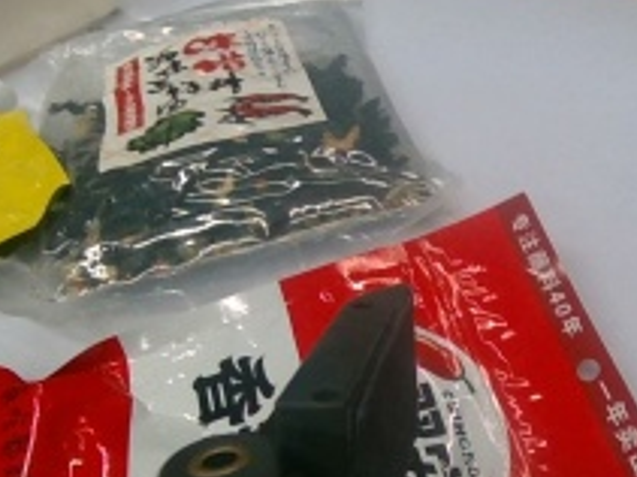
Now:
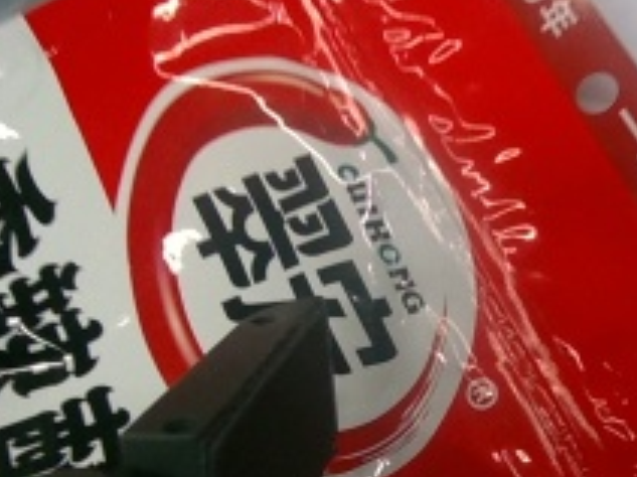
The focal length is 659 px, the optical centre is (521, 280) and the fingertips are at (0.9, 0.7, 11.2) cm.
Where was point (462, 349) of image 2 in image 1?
out of view
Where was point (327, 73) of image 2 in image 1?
[442, 338]
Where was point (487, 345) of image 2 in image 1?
out of view
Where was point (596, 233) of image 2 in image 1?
[578, 447]
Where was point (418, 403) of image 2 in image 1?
out of view
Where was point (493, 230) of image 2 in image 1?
[522, 438]
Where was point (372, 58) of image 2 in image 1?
[467, 333]
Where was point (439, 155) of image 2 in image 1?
[497, 392]
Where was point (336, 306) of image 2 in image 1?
[433, 468]
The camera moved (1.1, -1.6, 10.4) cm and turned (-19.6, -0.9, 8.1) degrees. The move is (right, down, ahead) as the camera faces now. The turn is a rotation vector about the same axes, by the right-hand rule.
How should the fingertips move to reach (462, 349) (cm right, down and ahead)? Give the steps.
Same point in image 1: out of view, so can't triangulate
Depth by eye ≈ 12.1 cm
Right of the camera = (x − centre x) × depth ÷ focal length = (462 − 521) × 12.1 ÷ 659 = -1.1 cm
Down from the camera = (y − centre y) × depth ÷ focal length = (349 − 280) × 12.1 ÷ 659 = 1.3 cm
From the fingertips = (right, down, depth) − fingertips = (-1.1, 1.3, 12.1) − (0.9, 0.7, 11.2) = (-2.0, 0.6, 0.9) cm
Between the fingers? maybe
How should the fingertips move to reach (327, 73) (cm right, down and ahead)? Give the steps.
Same point in image 1: (442, 338)
Lens distortion: small
Corrected for the turn = (442, 338) rotated by (19.6, 0.9, -8.1) degrees = (443, 120)
Disparity in x = 443 − 327 = 116 px
Pixels from centre = 443 − 521 = -78 px
Depth = (focal length × move right − pixels from centre × move ahead) ÷ disparity = (659 × 1.1 − (-78) × 10.4) ÷ 116 = (724.9 − (-811.2)) ÷ 116 = 1536.1 ÷ 116 = 13.2 cm
Right of the camera = (x − centre x) × depth ÷ focal length = (327 − 521) × 13.2 ÷ 659 = -3.9 cm
Down from the camera = (y − centre y) × depth ÷ focal length = (73 − 280) × 13.2 ÷ 659 = -4.1 cm
From the fingertips = (right, down, depth) − fingertips = (-3.9, -4.1, 13.2) − (0.9, 0.7, 11.2) = (-4.8, -4.8, 2.0) cm
Between the fingers? no
